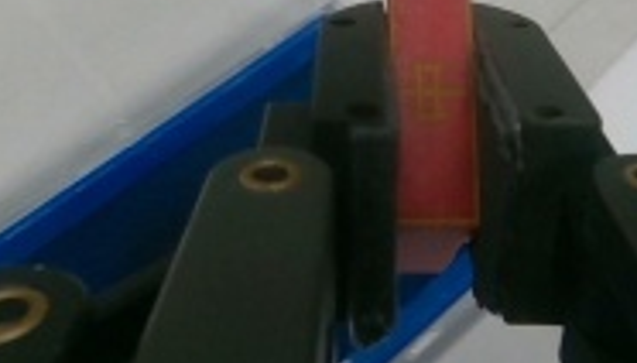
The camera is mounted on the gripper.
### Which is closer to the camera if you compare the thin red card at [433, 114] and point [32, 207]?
thin red card at [433, 114]

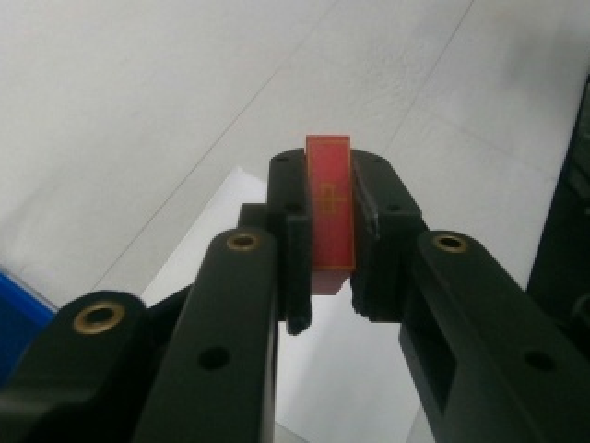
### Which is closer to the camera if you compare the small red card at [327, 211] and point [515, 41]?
small red card at [327, 211]

